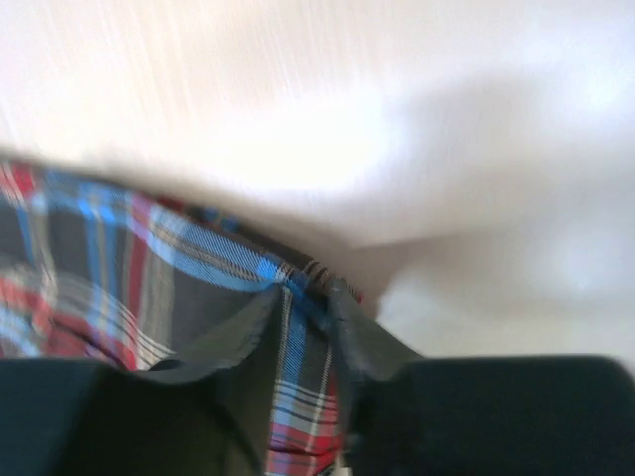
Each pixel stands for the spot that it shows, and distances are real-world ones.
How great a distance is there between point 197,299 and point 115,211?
6.0cm

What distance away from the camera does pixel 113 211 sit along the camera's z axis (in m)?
0.185

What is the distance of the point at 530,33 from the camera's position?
116 mm

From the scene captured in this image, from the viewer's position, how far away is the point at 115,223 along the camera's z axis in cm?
18.6

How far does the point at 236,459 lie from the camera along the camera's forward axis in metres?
0.077

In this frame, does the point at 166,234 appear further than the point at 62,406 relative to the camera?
Yes

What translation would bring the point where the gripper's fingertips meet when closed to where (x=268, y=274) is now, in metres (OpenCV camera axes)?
(-0.015, -0.006, 0.003)

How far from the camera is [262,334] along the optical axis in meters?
0.101

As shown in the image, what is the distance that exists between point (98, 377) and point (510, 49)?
0.135 meters

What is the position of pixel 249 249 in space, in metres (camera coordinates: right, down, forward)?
(-0.028, 0.003, 0.155)

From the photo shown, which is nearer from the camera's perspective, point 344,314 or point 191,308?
point 344,314

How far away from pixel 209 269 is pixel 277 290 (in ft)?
0.132

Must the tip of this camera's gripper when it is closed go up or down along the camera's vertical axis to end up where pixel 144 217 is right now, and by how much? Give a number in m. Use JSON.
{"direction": "up", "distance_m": 0.030}

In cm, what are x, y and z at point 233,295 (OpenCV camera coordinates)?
(-3.6, 2.2, 16.3)

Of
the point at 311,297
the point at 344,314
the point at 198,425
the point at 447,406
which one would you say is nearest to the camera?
the point at 447,406

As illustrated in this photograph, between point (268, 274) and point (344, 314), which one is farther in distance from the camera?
point (268, 274)

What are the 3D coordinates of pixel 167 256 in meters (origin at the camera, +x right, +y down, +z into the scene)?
(-0.067, 0.007, 0.172)

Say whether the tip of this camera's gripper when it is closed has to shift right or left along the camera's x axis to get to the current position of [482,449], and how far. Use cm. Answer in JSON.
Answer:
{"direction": "right", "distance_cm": 1.8}

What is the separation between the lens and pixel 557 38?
0.114 m

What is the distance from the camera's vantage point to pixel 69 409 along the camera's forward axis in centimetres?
3.2

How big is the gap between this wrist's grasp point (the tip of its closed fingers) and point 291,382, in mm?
43

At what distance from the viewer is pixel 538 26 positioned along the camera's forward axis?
4.53 inches

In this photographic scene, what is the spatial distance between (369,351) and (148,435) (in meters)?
0.047

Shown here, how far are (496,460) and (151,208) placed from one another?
171 millimetres

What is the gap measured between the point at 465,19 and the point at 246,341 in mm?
115

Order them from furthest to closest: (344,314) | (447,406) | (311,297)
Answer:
1. (311,297)
2. (344,314)
3. (447,406)

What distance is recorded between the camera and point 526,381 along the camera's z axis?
0.107ft
